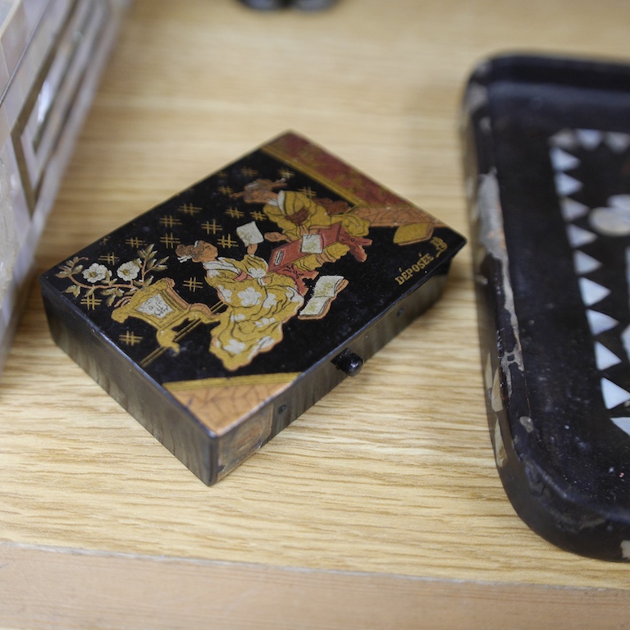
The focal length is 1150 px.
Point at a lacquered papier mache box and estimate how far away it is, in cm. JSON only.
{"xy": [246, 299], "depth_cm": 27.9}
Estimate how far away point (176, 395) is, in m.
0.26
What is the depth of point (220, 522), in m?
0.27
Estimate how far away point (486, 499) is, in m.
0.28
